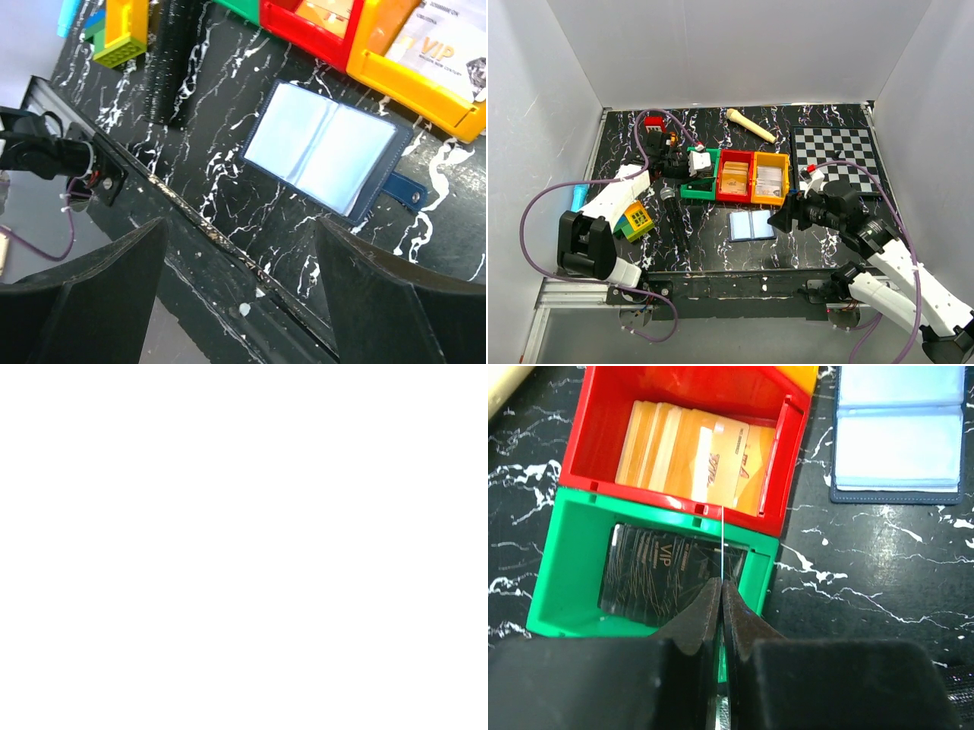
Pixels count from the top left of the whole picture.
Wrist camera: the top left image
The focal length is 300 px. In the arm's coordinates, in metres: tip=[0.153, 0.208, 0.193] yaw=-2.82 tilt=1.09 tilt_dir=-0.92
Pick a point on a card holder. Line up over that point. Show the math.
Card holder: pixel (327, 148)
Spot straight below the gripper: (335, 224)
Offset right in the image ≈ -0.002 m
Offset up in the image ≈ 0.076 m
Image right, in the arm's axes = (cos(yaw), sin(yaw)) = (cos(-2.82), sin(-2.82)) = (-0.949, -0.316)
Image up, in the arm's axes = (-sin(yaw), cos(yaw)) = (0.316, -0.949)
Move = offset right * image right + offset up * image up = -0.002 * (-0.949, -0.316) + 0.076 * (0.316, -0.949) = (0.026, -0.071) m
New position = tip + move = (0.153, 0.208) + (0.026, -0.071) = (0.179, 0.137) m
Length of the move = sqrt(0.026^2 + (-0.071)^2) = 0.076 m
Lined up before the move (within 0.02 m)? 0.076 >= 0.02, so no
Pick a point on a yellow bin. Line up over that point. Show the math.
Yellow bin: pixel (410, 84)
Spot straight below the gripper: (335, 224)
Offset right in the image ≈ 0.076 m
Offset up in the image ≈ 0.112 m
Image right, in the arm's axes = (cos(yaw), sin(yaw)) = (cos(-2.82), sin(-2.82)) = (-0.949, -0.316)
Image up, in the arm's axes = (-sin(yaw), cos(yaw)) = (0.316, -0.949)
Move = offset right * image right + offset up * image up = 0.076 * (-0.949, -0.316) + 0.112 * (0.316, -0.949) = (-0.037, -0.130) m
New position = tip + move = (0.153, 0.208) + (-0.037, -0.130) = (0.116, 0.078) m
Length of the move = sqrt((-0.037)^2 + (-0.130)^2) = 0.135 m
Lined up before the move (within 0.02 m)? 0.135 >= 0.02, so no
